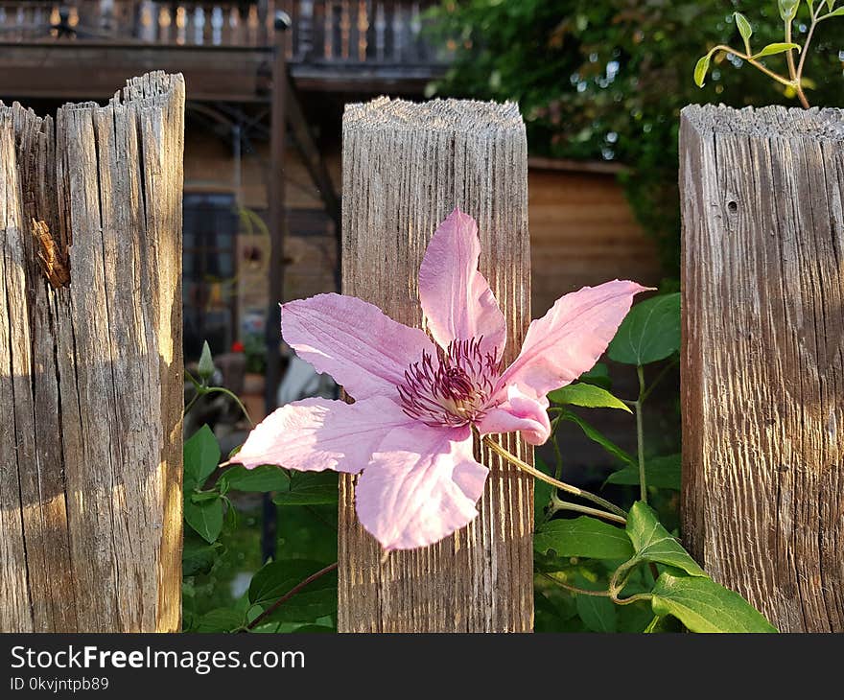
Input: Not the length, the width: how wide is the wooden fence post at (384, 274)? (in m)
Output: 0.062 meters
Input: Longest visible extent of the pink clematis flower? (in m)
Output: 0.140 meters
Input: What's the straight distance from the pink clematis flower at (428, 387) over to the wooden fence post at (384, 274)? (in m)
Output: 0.049 meters
